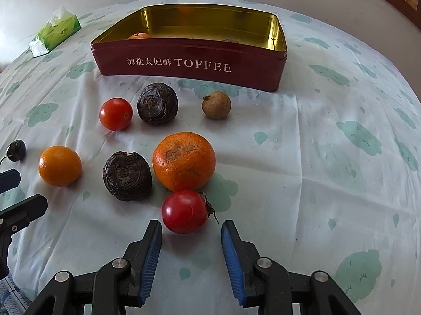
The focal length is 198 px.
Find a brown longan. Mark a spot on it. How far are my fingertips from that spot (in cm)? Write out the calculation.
Where the fingertips would meet: pixel (192, 229), depth ≈ 12.9 cm
Brown longan: pixel (215, 105), depth ≈ 15.7 cm
Forward = object depth - fingertip depth = 15.7 - 12.9 = 2.8 cm
Right of the fingertips ≈ 2.0 cm
Down from the fingertips ≈ -9.5 cm
Straight-line distance = √(forward² + right² + down²) = √(2.8² + 2.0² + (-9.5)²) = 10.1 cm
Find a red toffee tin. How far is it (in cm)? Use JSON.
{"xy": [189, 62], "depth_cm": 18.6}
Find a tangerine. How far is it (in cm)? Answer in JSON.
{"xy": [184, 159], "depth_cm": 11.9}
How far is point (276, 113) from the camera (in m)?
0.17
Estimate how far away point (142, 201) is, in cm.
14.1
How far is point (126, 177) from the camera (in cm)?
12.9
